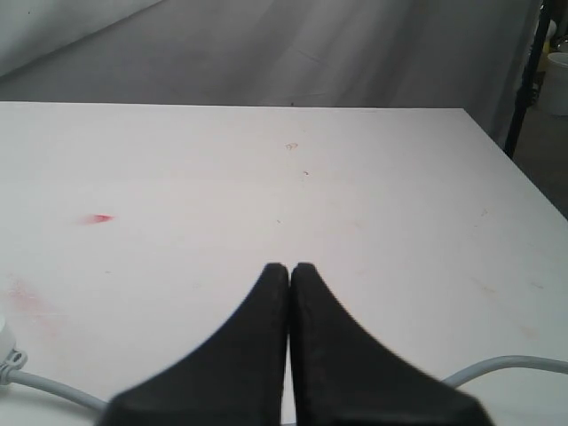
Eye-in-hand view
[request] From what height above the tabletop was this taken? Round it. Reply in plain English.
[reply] The camera is at 26 centimetres.
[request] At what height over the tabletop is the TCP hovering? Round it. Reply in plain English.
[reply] The tips are 17 centimetres up.
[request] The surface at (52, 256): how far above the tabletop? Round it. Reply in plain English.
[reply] It's 0 centimetres up.
